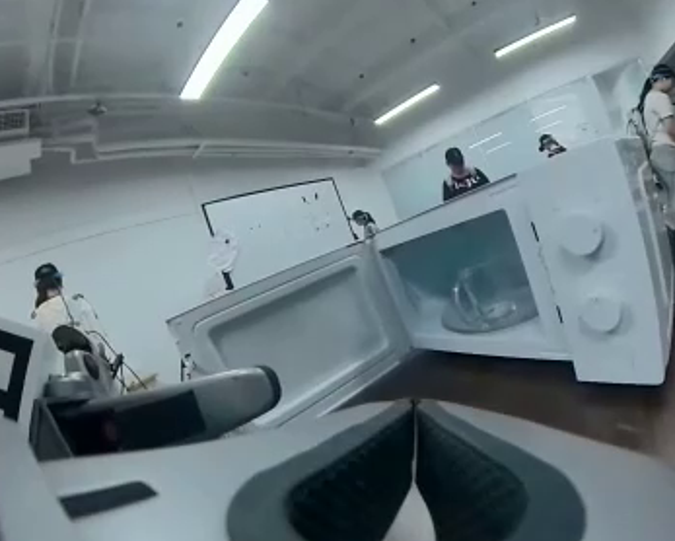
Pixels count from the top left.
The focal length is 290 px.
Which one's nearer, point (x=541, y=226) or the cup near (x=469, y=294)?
Point (x=541, y=226), I think.
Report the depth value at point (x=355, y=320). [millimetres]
The camera is 537 mm from point (x=355, y=320).
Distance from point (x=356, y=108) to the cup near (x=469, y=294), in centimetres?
Around 564.2 cm, point to point.
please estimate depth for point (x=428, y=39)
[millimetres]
Approximately 3823 mm.
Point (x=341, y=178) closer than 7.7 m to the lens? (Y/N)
Y
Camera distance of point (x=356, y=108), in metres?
Looks like 5.148 m.
